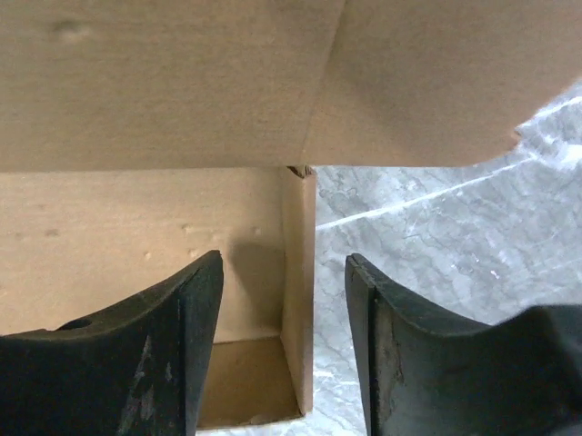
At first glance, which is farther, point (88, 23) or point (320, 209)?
point (320, 209)

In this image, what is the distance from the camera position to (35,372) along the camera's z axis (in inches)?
1.68

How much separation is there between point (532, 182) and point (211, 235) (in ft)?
0.527

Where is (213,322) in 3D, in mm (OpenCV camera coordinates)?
(-31, 39, 129)

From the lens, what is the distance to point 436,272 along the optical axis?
185 millimetres

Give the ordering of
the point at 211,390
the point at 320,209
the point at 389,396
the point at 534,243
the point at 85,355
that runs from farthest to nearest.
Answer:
1. the point at 534,243
2. the point at 320,209
3. the point at 211,390
4. the point at 389,396
5. the point at 85,355

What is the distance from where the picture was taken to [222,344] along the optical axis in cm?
16.9

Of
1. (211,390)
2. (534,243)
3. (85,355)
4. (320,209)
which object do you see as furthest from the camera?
(534,243)

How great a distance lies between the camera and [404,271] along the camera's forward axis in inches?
7.16

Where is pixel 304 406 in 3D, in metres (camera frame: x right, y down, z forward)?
(0.002, 0.075, 0.139)

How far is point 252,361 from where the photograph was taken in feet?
0.522

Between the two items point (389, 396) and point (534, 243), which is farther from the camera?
point (534, 243)

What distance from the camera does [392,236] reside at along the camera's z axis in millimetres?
175

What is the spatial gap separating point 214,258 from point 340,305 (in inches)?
3.02

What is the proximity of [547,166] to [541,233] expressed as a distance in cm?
3.6

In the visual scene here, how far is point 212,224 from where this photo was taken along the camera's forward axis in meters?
0.158

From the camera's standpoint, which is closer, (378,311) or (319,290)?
(378,311)

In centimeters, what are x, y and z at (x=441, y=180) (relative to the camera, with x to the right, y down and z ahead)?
(6.9, -1.7, 17.1)

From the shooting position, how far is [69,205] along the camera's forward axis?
0.481 feet

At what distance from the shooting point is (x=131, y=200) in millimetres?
150

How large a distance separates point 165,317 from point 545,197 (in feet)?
0.625
